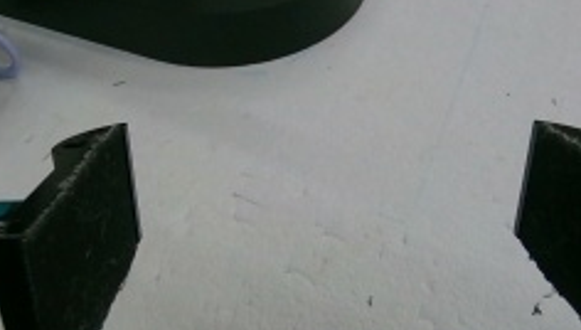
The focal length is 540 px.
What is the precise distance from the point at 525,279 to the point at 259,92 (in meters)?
0.134

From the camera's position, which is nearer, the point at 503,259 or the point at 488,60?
the point at 503,259

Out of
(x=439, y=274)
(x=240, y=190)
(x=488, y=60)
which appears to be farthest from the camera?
(x=488, y=60)

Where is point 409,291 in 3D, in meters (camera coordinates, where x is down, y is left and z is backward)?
(0.042, -0.040, -0.176)

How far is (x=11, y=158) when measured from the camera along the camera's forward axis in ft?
0.732

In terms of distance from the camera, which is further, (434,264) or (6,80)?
(6,80)

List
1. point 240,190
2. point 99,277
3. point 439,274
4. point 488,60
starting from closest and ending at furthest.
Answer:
1. point 99,277
2. point 439,274
3. point 240,190
4. point 488,60

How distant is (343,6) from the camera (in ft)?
0.865

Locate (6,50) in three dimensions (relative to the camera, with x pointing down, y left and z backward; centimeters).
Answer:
(-5.3, 13.2, -24.8)

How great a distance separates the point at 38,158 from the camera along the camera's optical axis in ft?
0.730

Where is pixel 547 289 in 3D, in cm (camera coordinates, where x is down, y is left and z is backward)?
(4.1, -8.5, -17.5)

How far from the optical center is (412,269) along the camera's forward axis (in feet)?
0.597

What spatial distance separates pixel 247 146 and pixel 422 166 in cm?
7.1

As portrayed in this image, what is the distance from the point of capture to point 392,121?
0.749ft

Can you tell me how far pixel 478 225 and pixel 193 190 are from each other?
0.352ft

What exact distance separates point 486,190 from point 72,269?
0.163 metres

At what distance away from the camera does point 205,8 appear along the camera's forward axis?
28.9cm

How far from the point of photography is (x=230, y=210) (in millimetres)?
201

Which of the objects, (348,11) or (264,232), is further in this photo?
(348,11)

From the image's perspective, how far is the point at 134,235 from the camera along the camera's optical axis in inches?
4.22

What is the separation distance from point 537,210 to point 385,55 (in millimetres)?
165

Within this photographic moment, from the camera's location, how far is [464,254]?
185mm

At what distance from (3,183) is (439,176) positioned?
0.174 m
